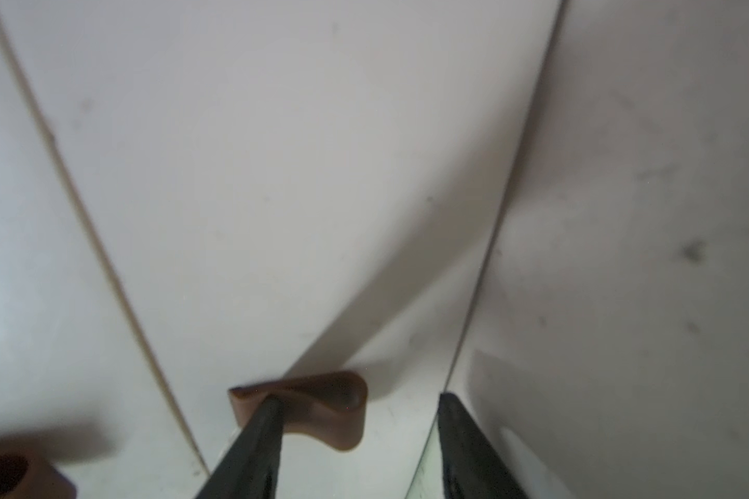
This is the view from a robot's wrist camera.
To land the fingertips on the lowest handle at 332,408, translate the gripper 0.7 cm left, 0.2 cm up and 0.1 cm back.
